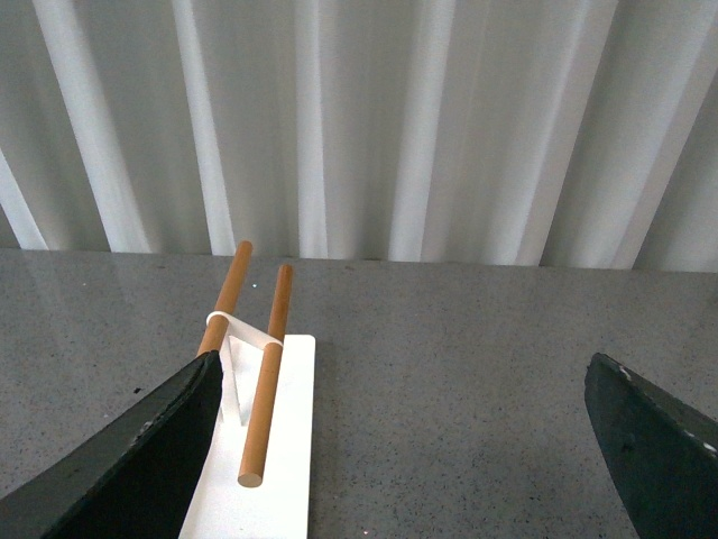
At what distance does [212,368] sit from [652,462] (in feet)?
0.28

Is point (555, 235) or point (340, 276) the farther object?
point (555, 235)

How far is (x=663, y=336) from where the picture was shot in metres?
0.58

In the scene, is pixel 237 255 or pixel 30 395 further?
pixel 30 395

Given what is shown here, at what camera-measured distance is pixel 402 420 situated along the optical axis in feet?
1.43

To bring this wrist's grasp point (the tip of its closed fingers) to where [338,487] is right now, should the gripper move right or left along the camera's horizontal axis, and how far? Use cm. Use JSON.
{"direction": "left", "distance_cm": 2.6}

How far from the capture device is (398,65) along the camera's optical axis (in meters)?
0.56

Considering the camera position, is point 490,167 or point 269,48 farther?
point 490,167

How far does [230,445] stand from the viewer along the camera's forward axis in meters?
0.40

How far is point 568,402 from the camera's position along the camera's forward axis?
46.7 cm

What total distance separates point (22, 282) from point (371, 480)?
0.56 m

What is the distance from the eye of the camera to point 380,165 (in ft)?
2.09

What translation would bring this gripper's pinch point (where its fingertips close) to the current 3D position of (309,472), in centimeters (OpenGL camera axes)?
(-5.1, -14.5, -27.7)

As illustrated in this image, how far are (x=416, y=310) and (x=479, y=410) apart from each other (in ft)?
0.58

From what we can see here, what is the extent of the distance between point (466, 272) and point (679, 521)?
0.63 meters

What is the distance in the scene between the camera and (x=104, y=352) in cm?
50.3

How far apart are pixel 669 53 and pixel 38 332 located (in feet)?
2.73

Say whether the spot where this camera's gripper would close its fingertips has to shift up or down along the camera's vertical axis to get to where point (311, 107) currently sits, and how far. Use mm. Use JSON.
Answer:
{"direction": "up", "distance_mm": 236}

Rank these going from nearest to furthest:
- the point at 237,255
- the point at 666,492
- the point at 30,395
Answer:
1. the point at 666,492
2. the point at 237,255
3. the point at 30,395

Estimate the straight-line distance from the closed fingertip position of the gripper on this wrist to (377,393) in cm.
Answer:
37.7

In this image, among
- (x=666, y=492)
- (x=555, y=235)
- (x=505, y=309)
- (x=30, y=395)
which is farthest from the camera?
(x=555, y=235)

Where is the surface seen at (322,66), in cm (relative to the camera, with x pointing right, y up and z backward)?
(-4.3, 24.9, -53.2)

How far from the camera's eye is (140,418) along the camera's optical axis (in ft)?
0.25

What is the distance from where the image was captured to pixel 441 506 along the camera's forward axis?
1.181ft

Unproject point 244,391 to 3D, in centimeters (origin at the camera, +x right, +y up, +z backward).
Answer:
(-11.6, -11.6, -45.3)

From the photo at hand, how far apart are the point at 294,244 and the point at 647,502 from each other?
659 mm

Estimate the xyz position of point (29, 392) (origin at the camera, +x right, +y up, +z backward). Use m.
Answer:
(-0.332, -0.117, -0.448)
